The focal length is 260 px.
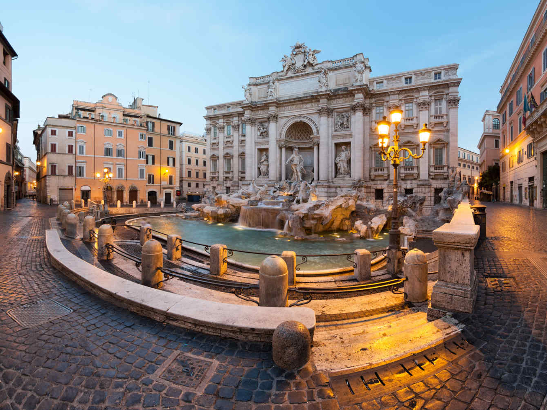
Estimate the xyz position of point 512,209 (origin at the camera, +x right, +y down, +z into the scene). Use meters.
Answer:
(19.63, 0.33, 21.18)

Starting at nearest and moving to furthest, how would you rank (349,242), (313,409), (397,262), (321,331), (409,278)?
(313,409)
(321,331)
(409,278)
(397,262)
(349,242)

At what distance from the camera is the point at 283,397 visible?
7.92 ft

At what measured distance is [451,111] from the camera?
83.8 feet

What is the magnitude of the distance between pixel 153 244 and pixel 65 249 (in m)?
3.59

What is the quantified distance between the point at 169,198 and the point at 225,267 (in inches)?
1567

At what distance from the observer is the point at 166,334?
3.54 metres

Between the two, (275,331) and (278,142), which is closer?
(275,331)

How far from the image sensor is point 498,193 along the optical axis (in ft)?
126

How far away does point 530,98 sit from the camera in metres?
21.1

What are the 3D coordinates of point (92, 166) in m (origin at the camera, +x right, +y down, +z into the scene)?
(-25.94, -5.47, 36.88)

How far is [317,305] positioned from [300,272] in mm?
2885

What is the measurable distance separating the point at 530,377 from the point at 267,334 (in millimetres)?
2697

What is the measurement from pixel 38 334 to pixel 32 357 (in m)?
0.63

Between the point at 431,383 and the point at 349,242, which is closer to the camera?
the point at 431,383

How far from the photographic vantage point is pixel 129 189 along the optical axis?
39.3 metres

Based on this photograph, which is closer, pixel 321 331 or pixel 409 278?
pixel 321 331

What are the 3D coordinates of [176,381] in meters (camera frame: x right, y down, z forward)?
(-1.00, 1.81, 2.65)

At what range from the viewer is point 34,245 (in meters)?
9.21

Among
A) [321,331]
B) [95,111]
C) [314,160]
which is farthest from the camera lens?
[95,111]

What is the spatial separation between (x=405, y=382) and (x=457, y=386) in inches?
18.0

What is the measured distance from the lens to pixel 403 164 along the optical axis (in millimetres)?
27593

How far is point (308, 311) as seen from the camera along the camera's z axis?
3492 millimetres
